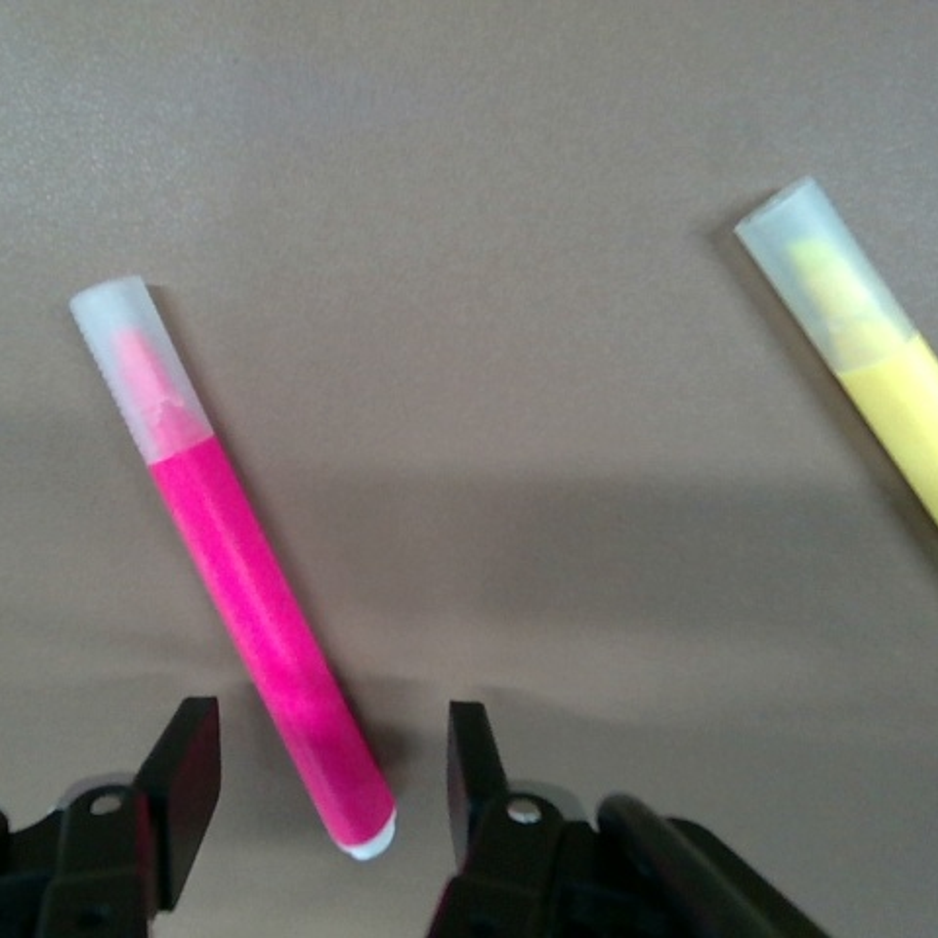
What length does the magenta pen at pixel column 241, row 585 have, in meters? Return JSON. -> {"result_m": 0.130}
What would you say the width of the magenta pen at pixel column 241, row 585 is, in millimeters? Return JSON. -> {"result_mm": 15}
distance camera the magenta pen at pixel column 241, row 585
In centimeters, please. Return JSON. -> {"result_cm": 15.0}
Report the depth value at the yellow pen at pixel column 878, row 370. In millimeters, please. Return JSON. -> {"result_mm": 141}
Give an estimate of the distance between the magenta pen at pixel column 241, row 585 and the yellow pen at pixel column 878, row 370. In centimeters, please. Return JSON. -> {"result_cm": 12.9}
